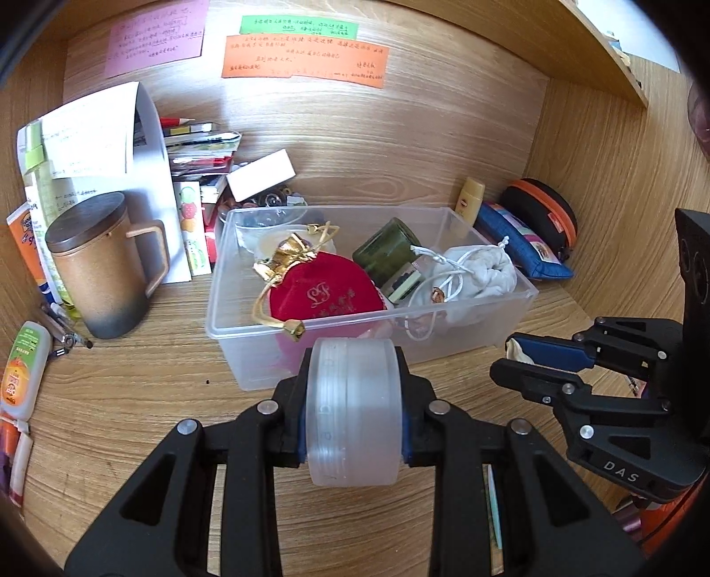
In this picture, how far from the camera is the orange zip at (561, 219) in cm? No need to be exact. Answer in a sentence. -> In camera coordinates, the orange zip at (561, 219) has a depth of 31 cm.
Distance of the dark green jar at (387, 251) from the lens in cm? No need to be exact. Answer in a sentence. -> The dark green jar at (387, 251) is at a depth of 23 cm.
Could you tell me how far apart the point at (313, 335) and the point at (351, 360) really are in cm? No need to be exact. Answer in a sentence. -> A straight line from the point at (313, 335) to the point at (351, 360) would be 7 cm long.
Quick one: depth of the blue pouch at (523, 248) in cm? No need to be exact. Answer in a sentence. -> The range from the camera to the blue pouch at (523, 248) is 33 cm.
